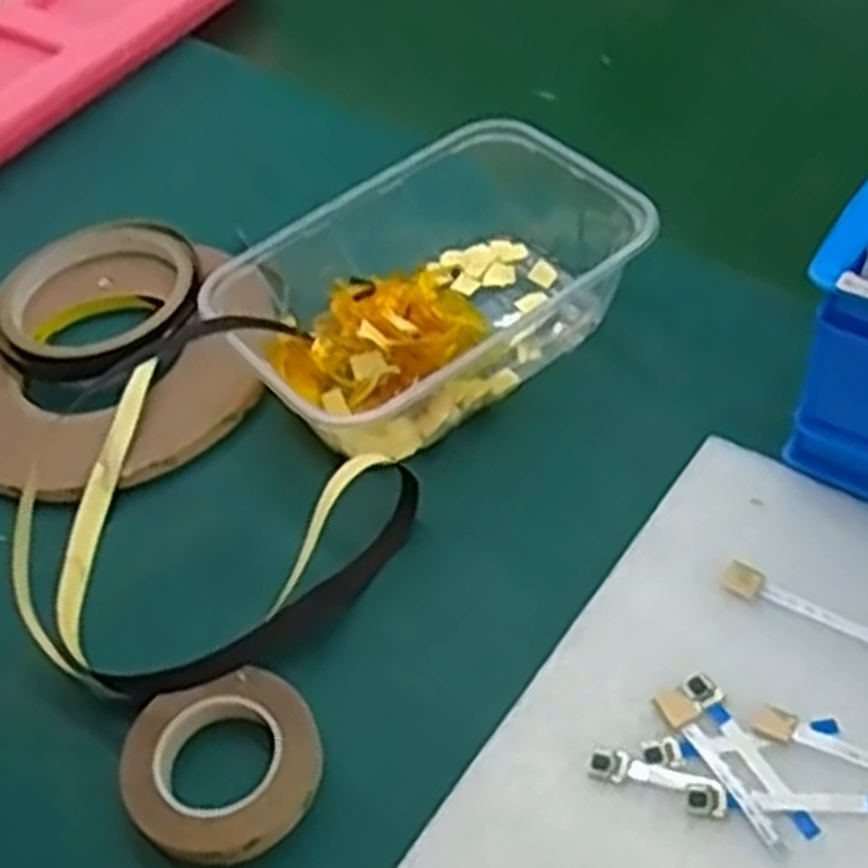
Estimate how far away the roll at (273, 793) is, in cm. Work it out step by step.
Endpoints: (118, 766), (324, 766)
Physical size ≈ 6.7 cm
Size in the image = 324 − 118 = 206 px
Focal length ≈ 1110 px
Depth = focal length × physical size / size in the image = 1110 × 6.7 / 206 = 36.1 cm
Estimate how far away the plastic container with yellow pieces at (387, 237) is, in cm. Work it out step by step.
Endpoints: (274, 392), (608, 170)
Physical size ≈ 16.8 cm
Size in the image = √((608 − 274)² + (392 − 170)²) = 401 px
Depth = focal length × physical size / size in the image = 1110 × 16.8 / 401 = 46.5 cm
